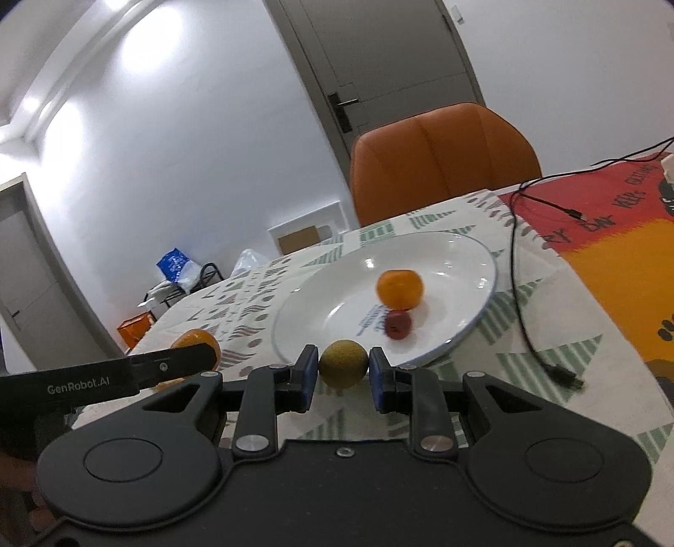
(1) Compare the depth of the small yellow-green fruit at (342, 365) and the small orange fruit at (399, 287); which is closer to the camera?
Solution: small yellow-green fruit
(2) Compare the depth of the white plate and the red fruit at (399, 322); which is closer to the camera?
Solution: red fruit
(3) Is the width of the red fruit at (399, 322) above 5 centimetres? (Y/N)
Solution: N
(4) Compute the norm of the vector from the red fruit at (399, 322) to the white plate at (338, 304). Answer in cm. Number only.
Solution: 10.0
